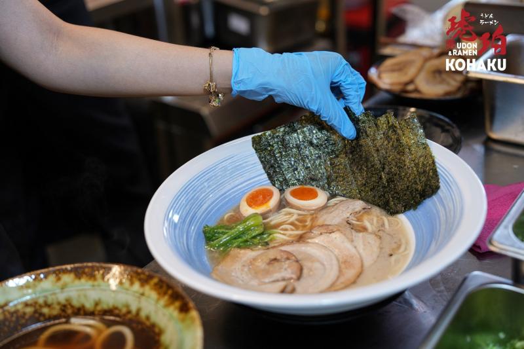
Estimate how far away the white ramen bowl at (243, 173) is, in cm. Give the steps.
Edge pixels: (145, 211), (484, 224)
Actual size ≈ 31.0 cm
Size in pixels = sqrt((484 - 145)^2 + (224 - 211)^2) = 339 px
Focal length ≈ 780 px
Depth = focal length * actual size / size in pixels = 780 * 31.0 / 339 = 71.3 cm
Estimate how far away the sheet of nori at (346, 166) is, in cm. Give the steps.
Edge pixels: (255, 153), (435, 162)
Actual size ≈ 18.9 cm
Size in pixels = sqrt((435 - 255)^2 + (162 - 153)^2) = 180 px
Depth = focal length * actual size / size in pixels = 780 * 18.9 / 180 = 81.9 cm
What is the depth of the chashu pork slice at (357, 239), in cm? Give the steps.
Edge pixels: (321, 225), (375, 262)
Actual size ≈ 6.1 cm
Size in pixels = sqrt((375 - 321)^2 + (262 - 225)^2) = 65 px
Depth = focal length * actual size / size in pixels = 780 * 6.1 / 65 = 73.2 cm
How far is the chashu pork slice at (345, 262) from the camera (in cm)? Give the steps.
Edge pixels: (317, 231), (341, 289)
Actual size ≈ 5.6 cm
Size in pixels = sqrt((341 - 317)^2 + (289 - 231)^2) = 63 px
Depth = focal length * actual size / size in pixels = 780 * 5.6 / 63 = 69.3 cm
